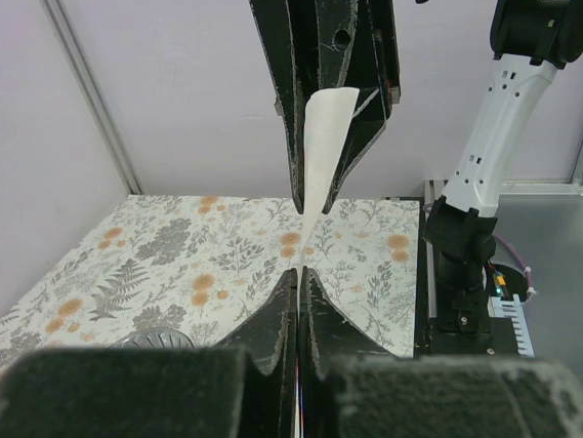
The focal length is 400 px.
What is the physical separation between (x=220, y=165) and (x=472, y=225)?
62.3 centimetres

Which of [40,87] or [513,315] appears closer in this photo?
[513,315]

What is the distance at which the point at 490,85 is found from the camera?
1.581 feet

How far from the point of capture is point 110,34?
836 millimetres

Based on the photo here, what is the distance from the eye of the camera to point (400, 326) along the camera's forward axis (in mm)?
570

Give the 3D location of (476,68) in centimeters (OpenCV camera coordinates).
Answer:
(33.5, -27.3, 71.6)

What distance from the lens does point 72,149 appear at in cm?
87.8

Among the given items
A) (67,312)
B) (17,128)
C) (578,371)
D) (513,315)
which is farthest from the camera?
(17,128)

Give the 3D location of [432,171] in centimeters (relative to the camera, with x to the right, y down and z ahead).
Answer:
(30.4, -10.1, 85.4)

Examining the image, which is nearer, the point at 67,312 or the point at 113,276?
the point at 67,312

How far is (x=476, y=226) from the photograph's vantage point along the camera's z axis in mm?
505

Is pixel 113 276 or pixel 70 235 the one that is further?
pixel 70 235

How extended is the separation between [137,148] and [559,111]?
2.975 ft

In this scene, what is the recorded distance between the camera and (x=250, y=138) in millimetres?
902

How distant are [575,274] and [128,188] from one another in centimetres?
98.0

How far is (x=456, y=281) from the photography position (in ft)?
1.883

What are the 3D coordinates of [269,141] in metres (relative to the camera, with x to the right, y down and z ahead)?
(-0.047, -0.172, 0.894)

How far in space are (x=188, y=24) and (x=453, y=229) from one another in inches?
24.74

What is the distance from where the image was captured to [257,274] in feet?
2.323

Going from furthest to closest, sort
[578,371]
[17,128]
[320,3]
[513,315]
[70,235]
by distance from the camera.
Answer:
[70,235], [17,128], [513,315], [578,371], [320,3]

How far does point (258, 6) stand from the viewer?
19.6 centimetres

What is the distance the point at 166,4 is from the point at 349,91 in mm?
732

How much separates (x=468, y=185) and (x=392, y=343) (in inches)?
9.33
